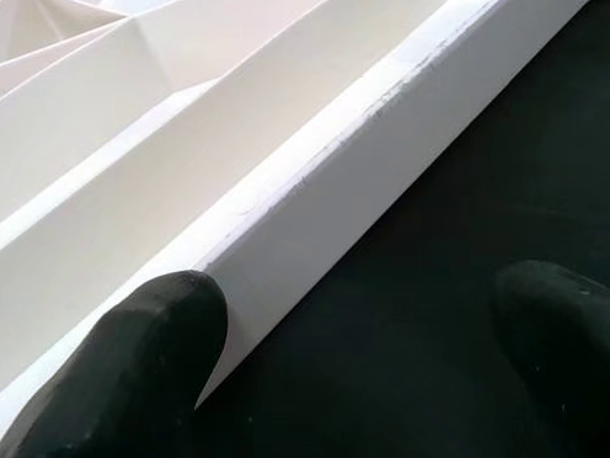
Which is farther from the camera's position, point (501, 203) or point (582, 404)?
point (501, 203)

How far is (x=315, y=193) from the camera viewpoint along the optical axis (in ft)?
0.368

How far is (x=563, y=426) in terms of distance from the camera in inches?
2.95

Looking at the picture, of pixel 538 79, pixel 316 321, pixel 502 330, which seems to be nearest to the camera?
pixel 502 330

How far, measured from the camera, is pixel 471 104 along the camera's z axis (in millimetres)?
147

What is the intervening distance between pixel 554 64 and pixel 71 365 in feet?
0.572

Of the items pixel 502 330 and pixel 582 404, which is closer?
pixel 582 404

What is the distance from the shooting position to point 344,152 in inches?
4.42

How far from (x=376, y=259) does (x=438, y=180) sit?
31mm

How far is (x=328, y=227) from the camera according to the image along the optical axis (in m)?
0.123

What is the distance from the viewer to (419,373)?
0.107 metres

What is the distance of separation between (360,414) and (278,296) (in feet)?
0.108

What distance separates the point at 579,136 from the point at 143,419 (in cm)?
14.4

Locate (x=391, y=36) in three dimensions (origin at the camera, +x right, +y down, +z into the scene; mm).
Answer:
(29, -63, 168)

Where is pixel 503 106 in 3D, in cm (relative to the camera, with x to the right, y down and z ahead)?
(6.3, -3.9, 15.9)

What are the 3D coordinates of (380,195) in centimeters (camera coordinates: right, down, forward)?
(2.0, -0.9, 13.2)

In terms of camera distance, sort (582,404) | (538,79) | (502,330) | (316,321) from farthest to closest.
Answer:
(538,79)
(316,321)
(502,330)
(582,404)

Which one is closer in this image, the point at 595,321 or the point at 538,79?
the point at 595,321

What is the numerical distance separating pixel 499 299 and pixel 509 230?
1.75 inches

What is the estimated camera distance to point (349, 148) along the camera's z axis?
114 mm

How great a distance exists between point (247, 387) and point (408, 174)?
7.0 centimetres

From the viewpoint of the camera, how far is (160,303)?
0.251 feet

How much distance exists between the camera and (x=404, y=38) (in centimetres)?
17.1
